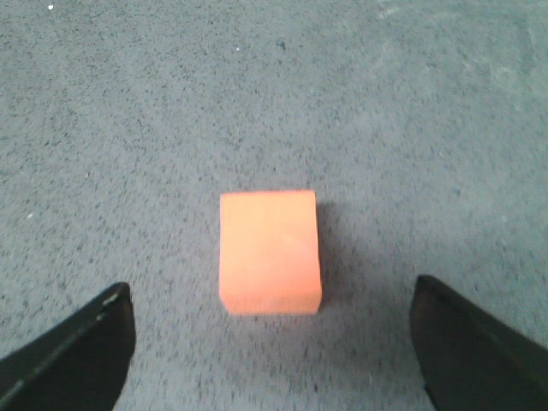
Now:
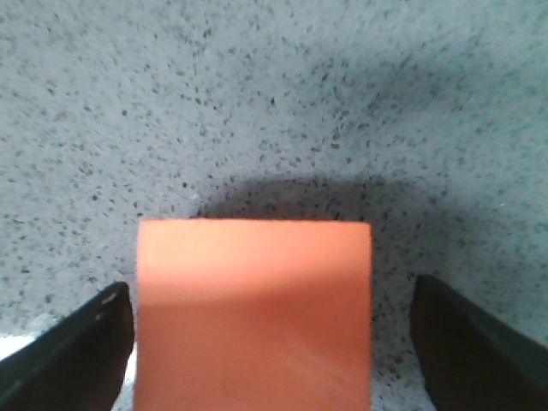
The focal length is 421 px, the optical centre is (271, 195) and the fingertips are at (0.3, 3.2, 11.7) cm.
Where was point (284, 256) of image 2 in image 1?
[279, 206]
